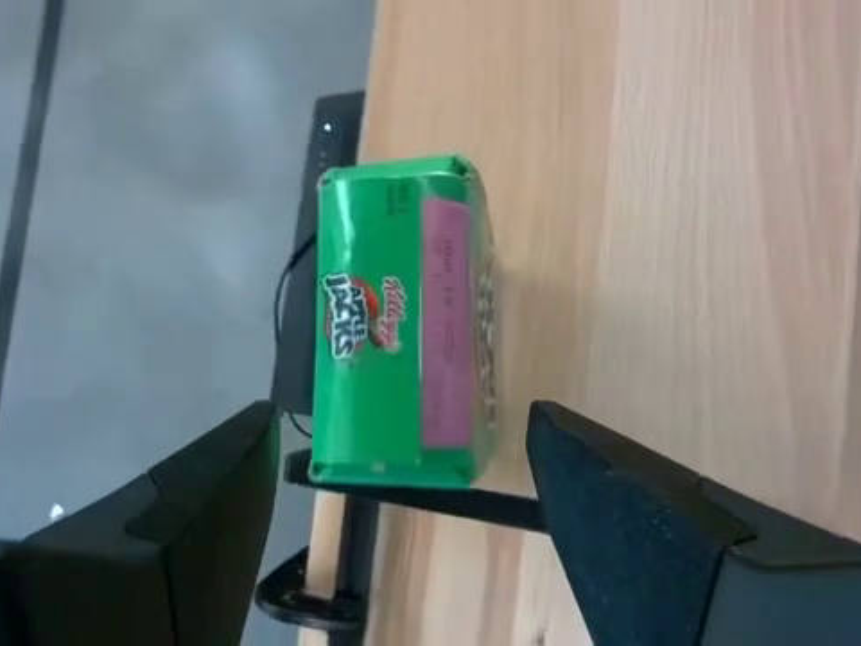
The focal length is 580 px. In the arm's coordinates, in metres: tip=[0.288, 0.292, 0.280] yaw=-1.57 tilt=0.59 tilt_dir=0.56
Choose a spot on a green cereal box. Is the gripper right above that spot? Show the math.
Green cereal box: at (404, 311)
Where the gripper would land: (429, 427)
Error right in the image ≈ -0.004 m
Error up in the image ≈ 0.024 m
Image right, in the arm's axes = (cos(yaw), sin(yaw)) = (cos(-1.57), sin(-1.57)) = (0.001, -1.000)
Image up, in the arm's axes = (-sin(yaw), cos(yaw)) = (1.000, 0.001)
Move = error right · image right + error up · image up = -0.004 · (0.001, -1.000) + 0.024 · (1.000, 0.001) = (0.024, 0.004) m
Goal = tip + move = (0.288, 0.292) + (0.024, 0.004) = (0.312, 0.296) m
Length of the move = √(0.024² + 0.004²) = 0.024 m
Lined up (within 0.02 m)? 0.024 ≥ 0.02, so no
